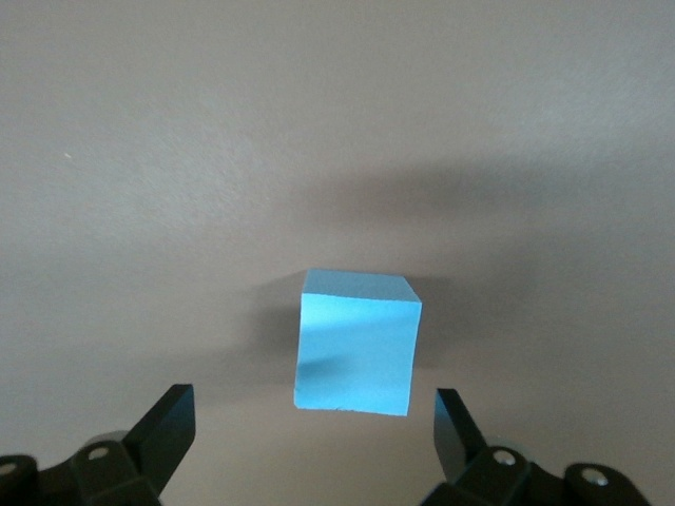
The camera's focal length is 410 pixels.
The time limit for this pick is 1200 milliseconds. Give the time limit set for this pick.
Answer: 1200 milliseconds
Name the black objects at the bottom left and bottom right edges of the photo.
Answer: Gripper fingers
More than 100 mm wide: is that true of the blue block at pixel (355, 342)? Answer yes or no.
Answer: No.
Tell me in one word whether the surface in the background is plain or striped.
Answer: Plain
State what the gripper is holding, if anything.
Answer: Nothing
